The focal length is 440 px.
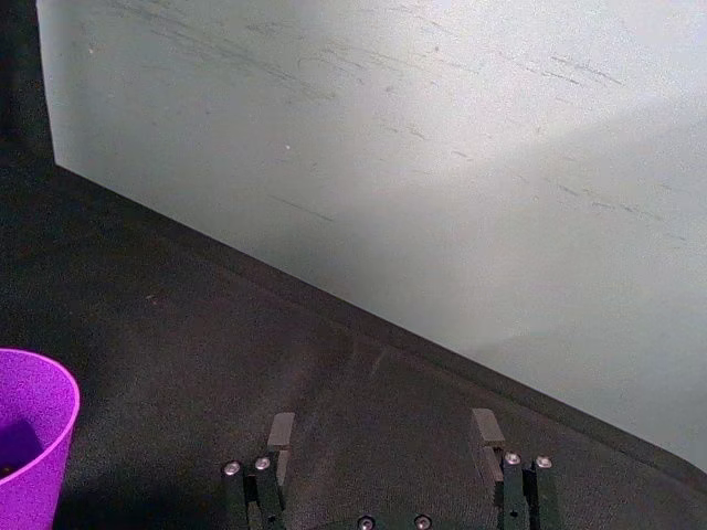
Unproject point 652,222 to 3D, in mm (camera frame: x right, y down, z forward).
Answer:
(406, -59, 584)

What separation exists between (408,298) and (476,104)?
1.068 ft

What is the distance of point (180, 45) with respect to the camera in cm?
71.0

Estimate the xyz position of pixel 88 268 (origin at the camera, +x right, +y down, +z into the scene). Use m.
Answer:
(-0.218, 0.003, 0.356)

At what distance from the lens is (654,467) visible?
0.340 meters

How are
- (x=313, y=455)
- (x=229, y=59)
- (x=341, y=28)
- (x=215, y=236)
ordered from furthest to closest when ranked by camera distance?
(x=215, y=236) → (x=229, y=59) → (x=341, y=28) → (x=313, y=455)

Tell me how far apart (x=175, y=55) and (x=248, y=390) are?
64.5 centimetres

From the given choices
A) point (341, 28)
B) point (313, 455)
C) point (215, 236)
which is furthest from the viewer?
point (215, 236)

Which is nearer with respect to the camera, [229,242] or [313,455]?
[313,455]

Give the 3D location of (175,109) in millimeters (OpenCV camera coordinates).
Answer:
(-310, -273, 756)

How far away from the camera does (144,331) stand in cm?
31.9

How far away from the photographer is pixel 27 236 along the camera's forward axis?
368 millimetres

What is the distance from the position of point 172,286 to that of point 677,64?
617mm

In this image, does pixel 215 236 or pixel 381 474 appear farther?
pixel 215 236

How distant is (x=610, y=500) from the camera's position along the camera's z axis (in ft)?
1.033

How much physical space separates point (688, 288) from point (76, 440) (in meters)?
0.721

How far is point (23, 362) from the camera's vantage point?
172mm

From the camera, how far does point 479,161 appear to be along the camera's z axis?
62.8cm

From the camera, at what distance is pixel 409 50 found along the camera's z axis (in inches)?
23.81

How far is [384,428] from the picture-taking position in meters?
0.307

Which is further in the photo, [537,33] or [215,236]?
[215,236]

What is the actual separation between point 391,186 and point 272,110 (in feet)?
0.750

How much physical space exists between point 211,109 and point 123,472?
63.8cm
